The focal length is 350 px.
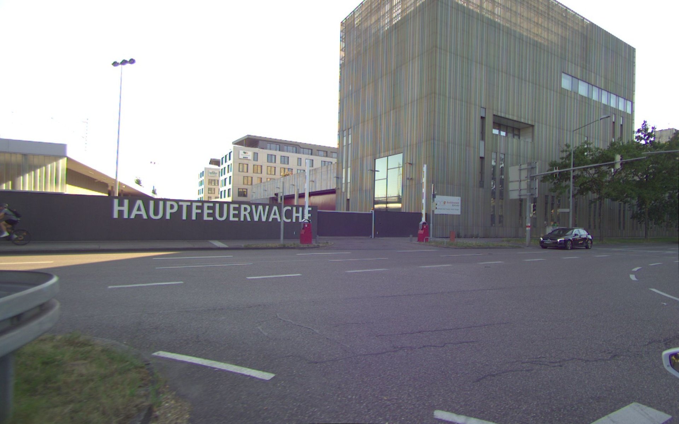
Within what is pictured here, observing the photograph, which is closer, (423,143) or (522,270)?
(522,270)

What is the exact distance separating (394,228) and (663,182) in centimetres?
3169

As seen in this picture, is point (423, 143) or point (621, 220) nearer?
point (423, 143)

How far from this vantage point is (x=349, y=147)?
43709 millimetres

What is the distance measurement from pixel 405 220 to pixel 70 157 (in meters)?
24.0

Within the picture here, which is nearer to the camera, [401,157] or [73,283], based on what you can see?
[73,283]

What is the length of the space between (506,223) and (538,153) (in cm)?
963

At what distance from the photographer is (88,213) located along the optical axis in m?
18.8

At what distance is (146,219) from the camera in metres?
20.2

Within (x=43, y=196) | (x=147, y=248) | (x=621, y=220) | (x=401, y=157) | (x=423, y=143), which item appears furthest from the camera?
(x=621, y=220)

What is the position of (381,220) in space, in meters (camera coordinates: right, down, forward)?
(3.33, 0.46, 29.42)

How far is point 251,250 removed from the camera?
16.7 metres

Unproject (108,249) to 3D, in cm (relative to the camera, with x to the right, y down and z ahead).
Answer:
(-1059, 153, 1579)

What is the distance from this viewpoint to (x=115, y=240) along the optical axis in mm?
18301

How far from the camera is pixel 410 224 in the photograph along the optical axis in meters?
31.0

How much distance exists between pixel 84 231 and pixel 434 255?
1826 centimetres

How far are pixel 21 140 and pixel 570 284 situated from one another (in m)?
23.9

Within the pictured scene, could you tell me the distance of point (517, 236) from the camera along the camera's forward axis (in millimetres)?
31005

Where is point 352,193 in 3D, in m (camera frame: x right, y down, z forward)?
(1.25, -2.50, 42.79)

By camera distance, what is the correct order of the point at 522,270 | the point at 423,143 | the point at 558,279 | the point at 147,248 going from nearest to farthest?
the point at 558,279, the point at 522,270, the point at 147,248, the point at 423,143

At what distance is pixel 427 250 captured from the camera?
725 inches

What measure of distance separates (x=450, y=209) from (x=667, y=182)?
25.8 m

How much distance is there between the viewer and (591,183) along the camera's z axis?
34.9 metres
